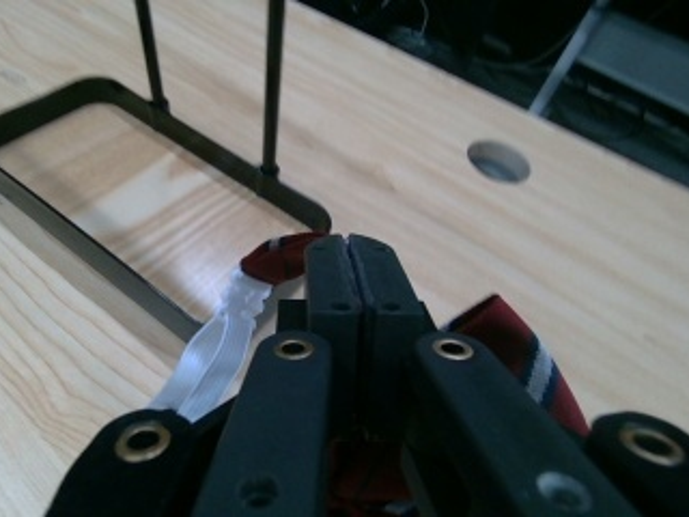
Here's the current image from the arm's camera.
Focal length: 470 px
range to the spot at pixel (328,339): 0.082 m
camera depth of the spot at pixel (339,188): 0.316 m
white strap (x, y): (218,350)
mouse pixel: Not in frame
